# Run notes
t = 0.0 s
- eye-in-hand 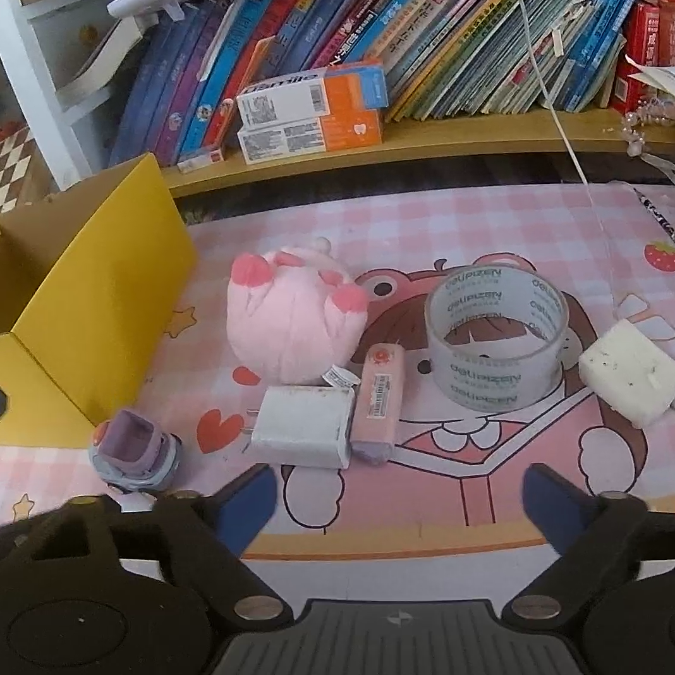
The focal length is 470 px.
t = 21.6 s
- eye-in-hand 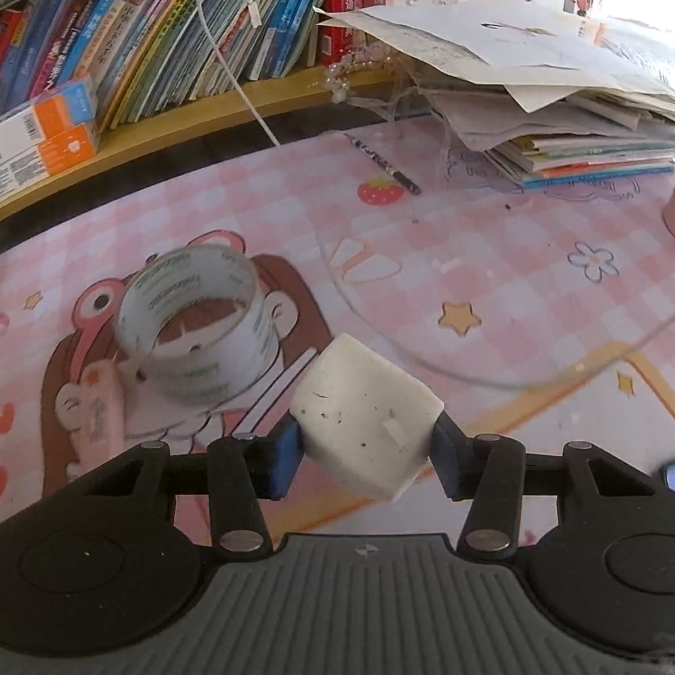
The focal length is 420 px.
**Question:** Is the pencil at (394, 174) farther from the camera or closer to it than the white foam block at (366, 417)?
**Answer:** farther

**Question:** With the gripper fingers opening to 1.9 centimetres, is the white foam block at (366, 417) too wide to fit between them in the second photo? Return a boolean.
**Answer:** True

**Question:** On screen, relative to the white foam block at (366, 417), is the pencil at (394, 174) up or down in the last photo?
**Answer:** up

